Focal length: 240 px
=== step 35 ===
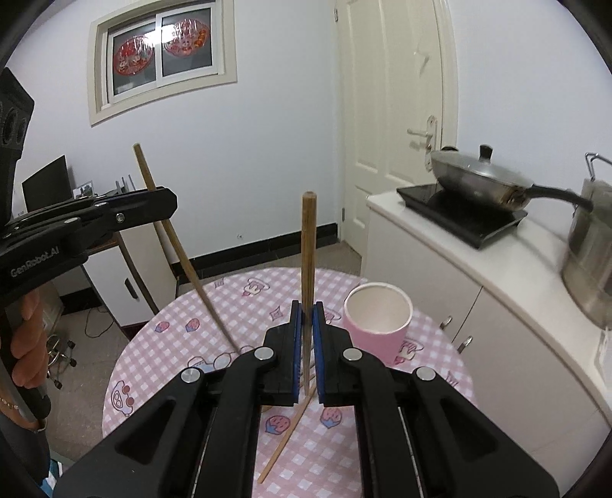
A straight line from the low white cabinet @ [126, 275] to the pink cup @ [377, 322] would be 112.5cm long.
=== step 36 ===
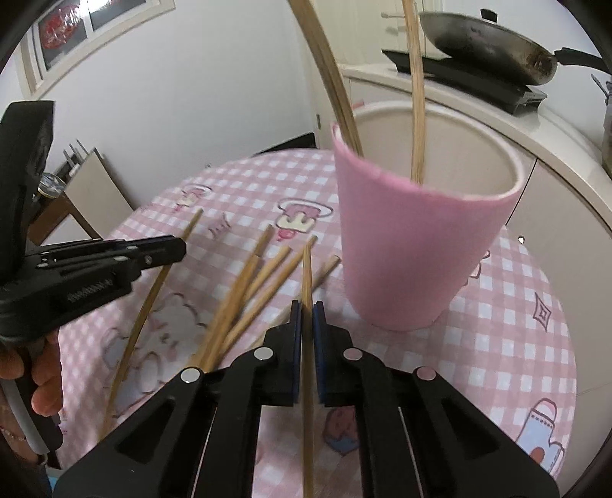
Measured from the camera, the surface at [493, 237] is 6.8cm away.
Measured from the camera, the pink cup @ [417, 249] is 7.3cm away.
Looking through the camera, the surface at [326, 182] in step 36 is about 23.5cm away.
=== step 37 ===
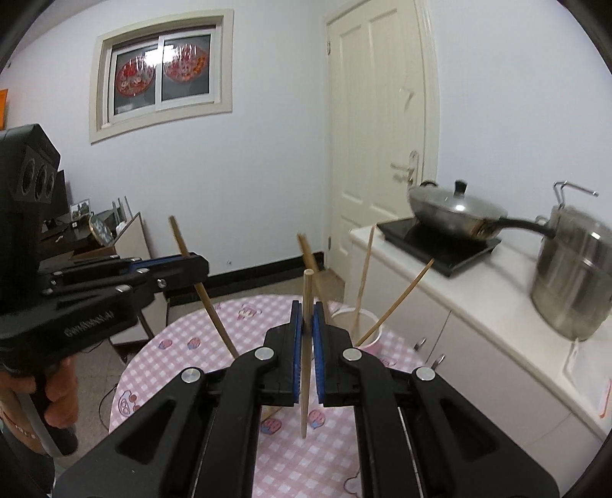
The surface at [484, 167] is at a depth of 64.3cm.
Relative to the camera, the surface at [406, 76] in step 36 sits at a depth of 30.4cm.
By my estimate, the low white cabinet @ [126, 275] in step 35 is 89.8cm from the camera.
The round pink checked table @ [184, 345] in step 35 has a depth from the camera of 33.4cm.
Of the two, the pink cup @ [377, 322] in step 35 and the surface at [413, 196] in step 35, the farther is the surface at [413, 196] in step 35.
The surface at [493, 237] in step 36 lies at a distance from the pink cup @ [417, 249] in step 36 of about 3.3cm.
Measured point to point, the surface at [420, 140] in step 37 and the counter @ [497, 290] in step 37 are 75.4cm apart.
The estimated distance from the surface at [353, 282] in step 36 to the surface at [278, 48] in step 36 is 155.7cm.
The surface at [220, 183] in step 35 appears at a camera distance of 147.7cm.
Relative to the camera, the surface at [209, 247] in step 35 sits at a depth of 166.9cm.
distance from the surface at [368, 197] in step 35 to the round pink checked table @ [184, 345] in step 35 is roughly 57.4cm
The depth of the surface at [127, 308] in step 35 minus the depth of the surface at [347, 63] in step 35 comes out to -17.0cm.
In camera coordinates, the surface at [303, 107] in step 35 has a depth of 139.3cm.
